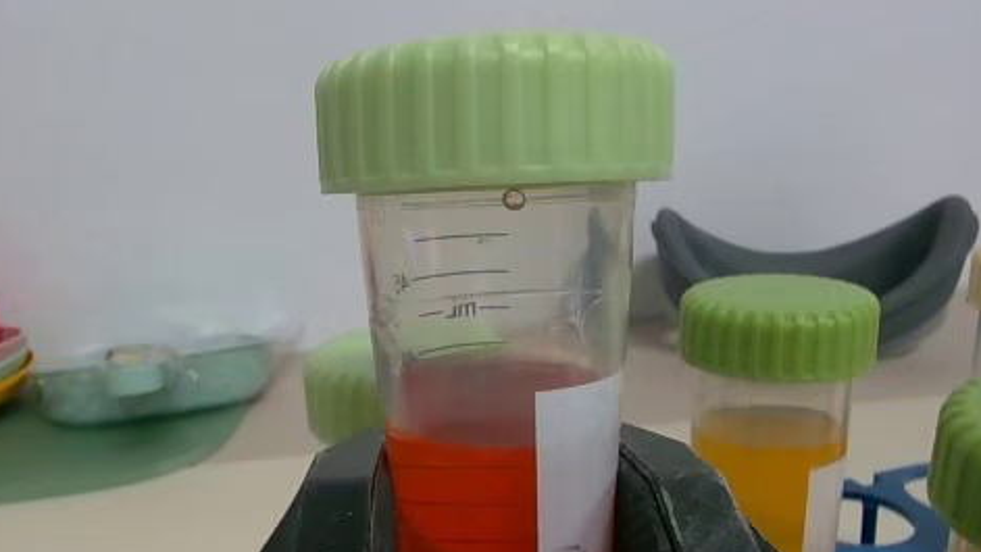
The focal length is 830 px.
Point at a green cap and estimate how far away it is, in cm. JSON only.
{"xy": [490, 107], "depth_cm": 6.9}
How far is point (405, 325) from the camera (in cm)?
8.1
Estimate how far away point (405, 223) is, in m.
0.078
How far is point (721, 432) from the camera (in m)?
0.167
